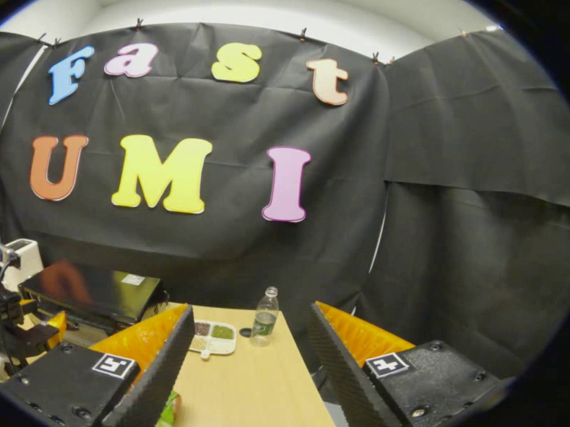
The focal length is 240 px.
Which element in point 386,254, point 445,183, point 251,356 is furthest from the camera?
point 386,254

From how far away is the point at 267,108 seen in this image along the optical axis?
78.5 cm

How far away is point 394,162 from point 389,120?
9.31 inches

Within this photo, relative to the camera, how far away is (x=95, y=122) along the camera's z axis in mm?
594

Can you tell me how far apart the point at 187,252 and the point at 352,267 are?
2.162 feet

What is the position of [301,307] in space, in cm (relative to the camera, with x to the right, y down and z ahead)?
(8.2, 44.3, 90.0)

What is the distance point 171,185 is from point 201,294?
47.0cm

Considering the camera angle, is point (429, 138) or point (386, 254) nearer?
point (429, 138)

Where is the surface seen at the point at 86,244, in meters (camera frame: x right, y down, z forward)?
(-0.692, 0.127, 0.591)

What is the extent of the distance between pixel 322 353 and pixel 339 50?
125.2cm

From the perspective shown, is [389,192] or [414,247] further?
[389,192]

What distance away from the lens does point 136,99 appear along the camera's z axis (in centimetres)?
64.3

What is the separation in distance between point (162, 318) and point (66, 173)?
88.4cm

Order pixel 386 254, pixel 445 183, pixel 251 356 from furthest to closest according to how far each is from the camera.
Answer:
pixel 386 254 → pixel 445 183 → pixel 251 356

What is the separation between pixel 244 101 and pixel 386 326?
112.0 cm

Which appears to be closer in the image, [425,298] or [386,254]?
[425,298]

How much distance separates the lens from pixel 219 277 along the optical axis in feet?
2.613

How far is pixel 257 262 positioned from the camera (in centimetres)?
82.9

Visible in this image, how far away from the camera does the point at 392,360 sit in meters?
0.070

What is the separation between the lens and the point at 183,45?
2.155ft

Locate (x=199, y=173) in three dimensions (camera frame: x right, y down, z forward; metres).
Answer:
(-0.292, -0.159, 0.753)

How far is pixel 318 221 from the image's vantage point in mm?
879

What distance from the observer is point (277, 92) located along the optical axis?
2.576 feet
